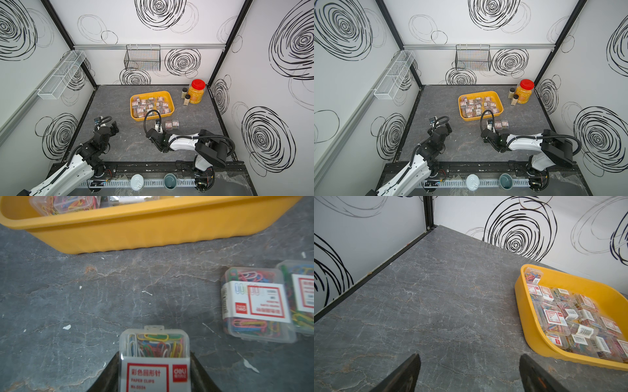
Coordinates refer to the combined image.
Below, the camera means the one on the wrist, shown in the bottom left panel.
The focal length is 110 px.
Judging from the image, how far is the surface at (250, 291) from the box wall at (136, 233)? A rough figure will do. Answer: Around 14 cm, point to point.
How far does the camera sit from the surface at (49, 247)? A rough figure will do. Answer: 19 cm from the camera.
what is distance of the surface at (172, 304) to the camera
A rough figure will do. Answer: Around 14 cm.
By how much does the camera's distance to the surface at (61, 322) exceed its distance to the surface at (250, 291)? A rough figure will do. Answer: My estimate is 4 cm.
